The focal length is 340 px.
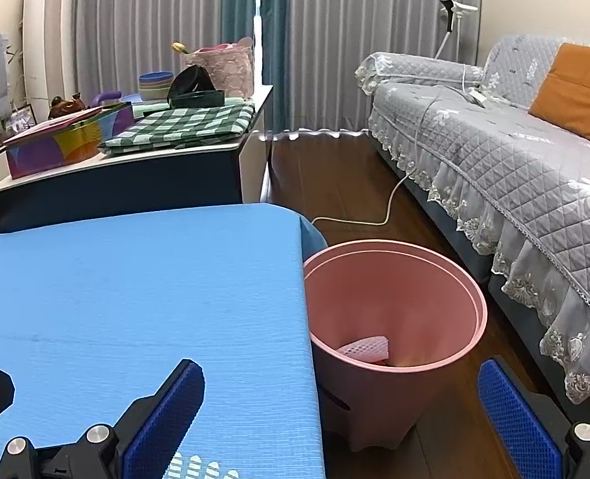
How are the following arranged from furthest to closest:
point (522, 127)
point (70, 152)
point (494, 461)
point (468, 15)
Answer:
point (468, 15)
point (522, 127)
point (70, 152)
point (494, 461)

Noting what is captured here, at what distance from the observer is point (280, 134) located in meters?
2.29

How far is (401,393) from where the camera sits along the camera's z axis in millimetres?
330

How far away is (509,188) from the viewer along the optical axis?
22.93 inches

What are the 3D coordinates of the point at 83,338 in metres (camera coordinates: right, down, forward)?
(-0.234, 0.099, 0.306)

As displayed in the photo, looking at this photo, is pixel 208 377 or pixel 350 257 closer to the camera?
pixel 208 377

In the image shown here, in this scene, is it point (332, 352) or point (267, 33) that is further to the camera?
point (267, 33)

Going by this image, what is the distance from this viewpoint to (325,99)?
2.22 m

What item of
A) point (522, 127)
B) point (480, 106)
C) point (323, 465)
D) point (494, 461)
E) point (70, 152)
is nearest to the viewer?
point (323, 465)

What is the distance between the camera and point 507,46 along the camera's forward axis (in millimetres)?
1374

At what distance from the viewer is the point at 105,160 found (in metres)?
0.52

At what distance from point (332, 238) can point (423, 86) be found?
1057 millimetres

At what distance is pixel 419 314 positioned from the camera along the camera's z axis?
509mm

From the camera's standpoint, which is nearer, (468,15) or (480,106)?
(480,106)

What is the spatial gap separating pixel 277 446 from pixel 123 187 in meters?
0.48

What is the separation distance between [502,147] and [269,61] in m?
1.85

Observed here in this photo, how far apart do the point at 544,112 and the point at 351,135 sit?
1.42 metres

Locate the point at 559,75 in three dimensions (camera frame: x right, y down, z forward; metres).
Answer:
(0.979, -0.674, 0.902)

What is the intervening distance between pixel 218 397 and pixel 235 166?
1.205ft

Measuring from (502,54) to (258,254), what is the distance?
73.48 inches

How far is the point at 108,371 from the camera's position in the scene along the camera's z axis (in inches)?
10.65

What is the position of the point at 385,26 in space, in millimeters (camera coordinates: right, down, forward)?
(559, -1477, 1934)

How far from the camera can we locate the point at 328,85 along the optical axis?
85.15 inches
